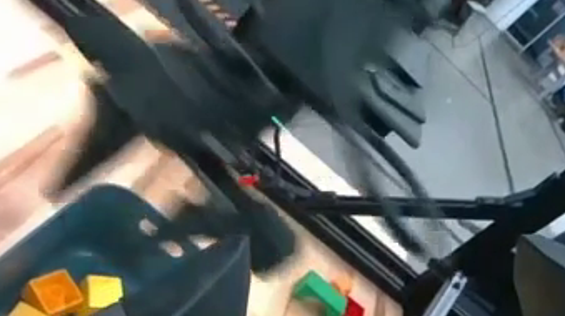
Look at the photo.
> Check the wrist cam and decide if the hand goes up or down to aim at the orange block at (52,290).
down
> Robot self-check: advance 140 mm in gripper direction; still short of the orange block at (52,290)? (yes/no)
yes
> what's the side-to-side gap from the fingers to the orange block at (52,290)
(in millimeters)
left by 236 mm
